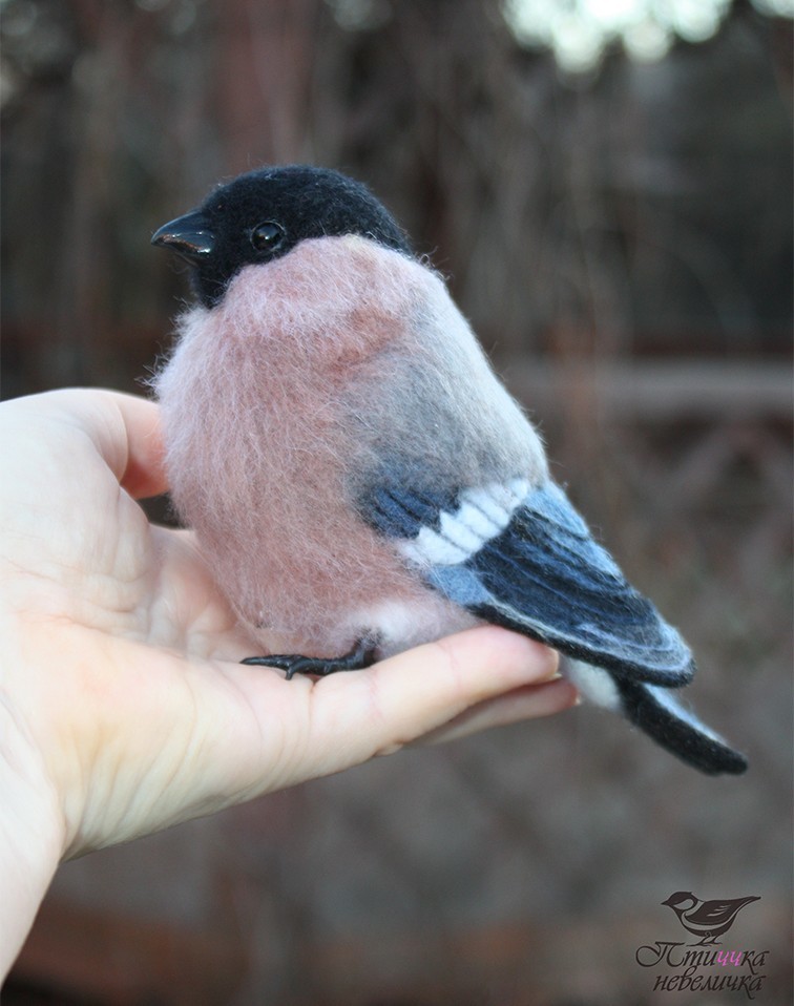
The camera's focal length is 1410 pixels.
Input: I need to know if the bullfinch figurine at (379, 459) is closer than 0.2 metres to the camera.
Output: No
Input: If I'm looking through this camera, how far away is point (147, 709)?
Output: 0.267 metres
